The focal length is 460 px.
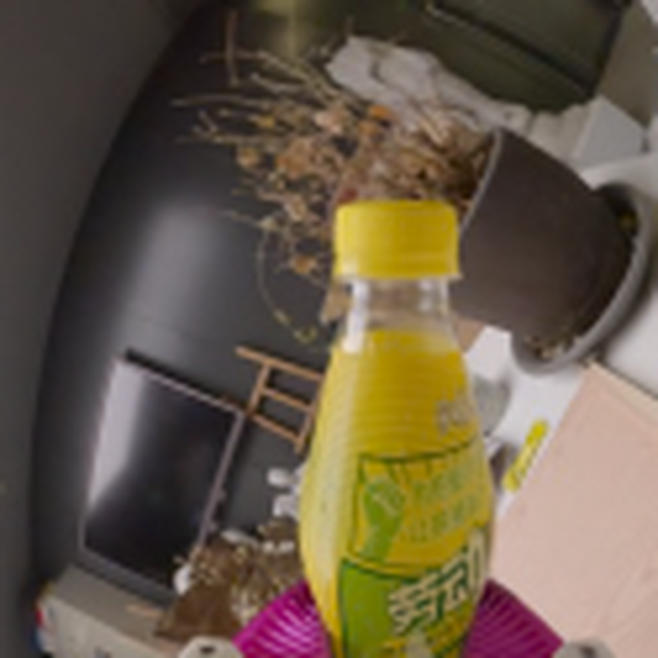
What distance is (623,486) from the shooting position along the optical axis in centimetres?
31.8

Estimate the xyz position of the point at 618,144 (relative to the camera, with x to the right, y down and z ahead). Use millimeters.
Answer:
(1301, -939, 1736)

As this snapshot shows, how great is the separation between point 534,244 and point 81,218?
294.5cm

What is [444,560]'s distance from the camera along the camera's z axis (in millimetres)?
96

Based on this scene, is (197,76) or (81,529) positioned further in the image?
(81,529)

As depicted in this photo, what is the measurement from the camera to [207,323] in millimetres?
2648

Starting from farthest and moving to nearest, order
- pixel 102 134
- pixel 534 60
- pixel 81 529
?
pixel 81 529 → pixel 534 60 → pixel 102 134

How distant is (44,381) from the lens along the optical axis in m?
2.76

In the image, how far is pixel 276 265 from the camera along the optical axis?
8.530ft

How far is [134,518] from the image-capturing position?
108.51 inches

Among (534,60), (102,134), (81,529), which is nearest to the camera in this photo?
(102,134)

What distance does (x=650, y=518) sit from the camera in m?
0.27

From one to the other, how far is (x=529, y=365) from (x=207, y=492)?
8.529 feet

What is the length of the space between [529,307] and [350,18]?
3.02 metres

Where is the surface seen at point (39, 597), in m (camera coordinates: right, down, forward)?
(-2.804, 2.231, 2.996)

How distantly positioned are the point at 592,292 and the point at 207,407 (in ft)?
8.09

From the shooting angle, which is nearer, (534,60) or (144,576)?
(534,60)

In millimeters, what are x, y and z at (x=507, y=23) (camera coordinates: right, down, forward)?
(1134, -2267, 2565)

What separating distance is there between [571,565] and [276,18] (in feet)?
10.57

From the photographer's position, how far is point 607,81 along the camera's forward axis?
8.059 feet

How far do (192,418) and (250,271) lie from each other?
924mm

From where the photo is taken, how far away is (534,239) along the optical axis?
16.27 inches
